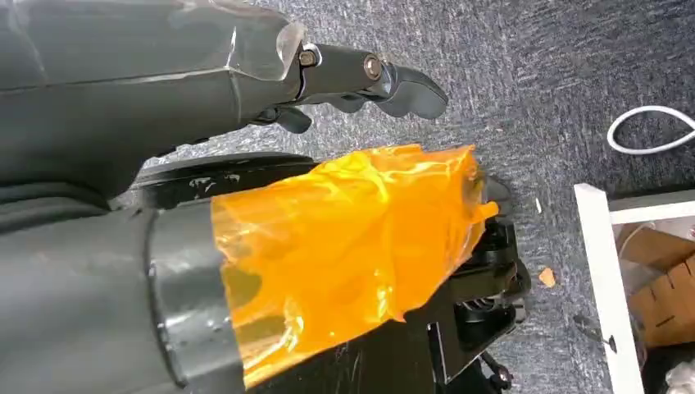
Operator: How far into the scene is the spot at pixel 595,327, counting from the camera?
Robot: 50.3 cm, roughly.
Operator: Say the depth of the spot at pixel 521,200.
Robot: Roughly 53.4 cm.
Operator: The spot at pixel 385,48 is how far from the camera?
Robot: 60.9 cm.
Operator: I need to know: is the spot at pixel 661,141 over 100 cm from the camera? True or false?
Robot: False
